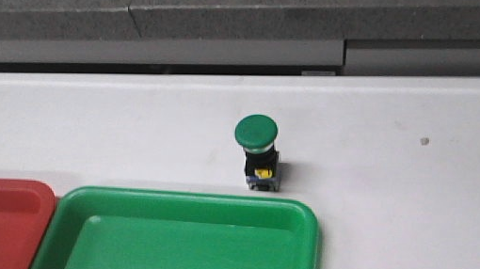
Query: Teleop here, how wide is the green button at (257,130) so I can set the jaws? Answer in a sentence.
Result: The real width of the green button at (257,130) is roughly 1.4 inches.
